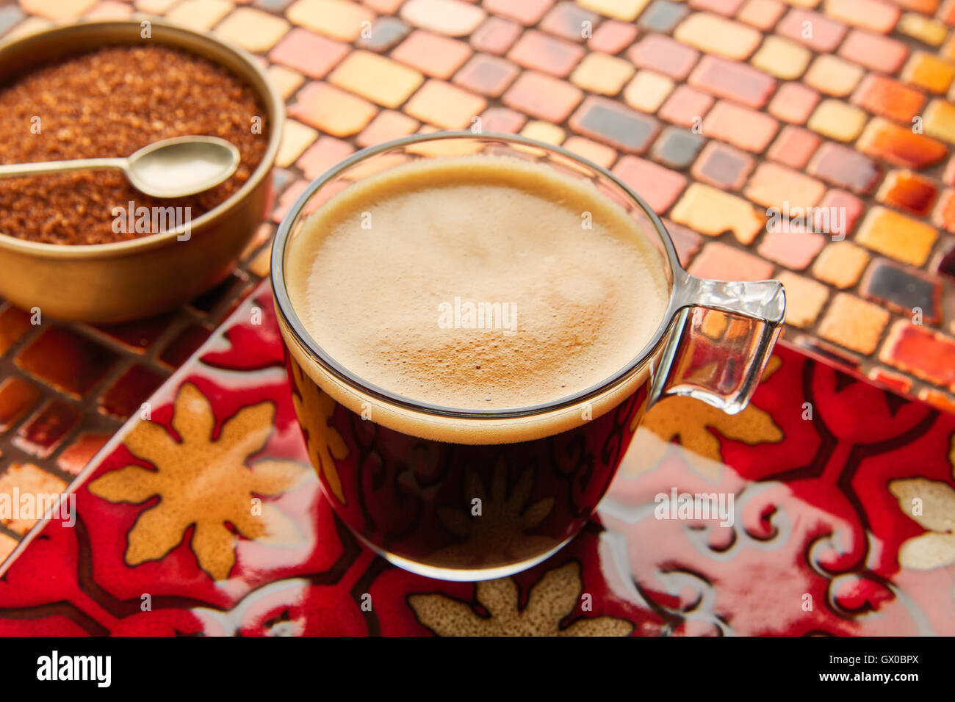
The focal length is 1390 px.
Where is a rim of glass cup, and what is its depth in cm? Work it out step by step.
Location: (439, 409)
Edge pixels: (273, 272), (686, 302)
Apparent size = √((686 − 273)² + (302 − 272)²) = 414 px
Actual size ≈ 8.2 cm
Distance from the camera = focal length × actual size / apparent size = 1390 × 8.2 / 414 = 27.5 cm
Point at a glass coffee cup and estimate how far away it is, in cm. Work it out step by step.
Location: (505, 453)
Edge pixels: (314, 464), (783, 296)
Apparent size = √((783 − 314)² + (464 − 296)²) = 498 px
Actual size ≈ 10.4 cm
Distance from the camera = focal length × actual size / apparent size = 1390 × 10.4 / 498 = 29.0 cm
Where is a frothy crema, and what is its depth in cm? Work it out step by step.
Location: (477, 282)
Edge pixels: (286, 270), (667, 296)
Apparent size = √((667 − 286)² + (296 − 270)²) = 382 px
Actual size ≈ 8.0 cm
Distance from the camera = focal length × actual size / apparent size = 1390 × 8.0 / 382 = 29.1 cm
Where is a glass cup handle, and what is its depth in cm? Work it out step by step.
Location: (720, 341)
Edge pixels: (655, 401), (765, 280)
Apparent size = √((765 − 655)² + (401 − 280)²) = 164 px
Actual size ≈ 3.4 cm
Distance from the camera = focal length × actual size / apparent size = 1390 × 3.4 / 164 = 28.8 cm
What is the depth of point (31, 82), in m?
0.401
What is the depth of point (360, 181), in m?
0.307
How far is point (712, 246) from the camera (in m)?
0.414
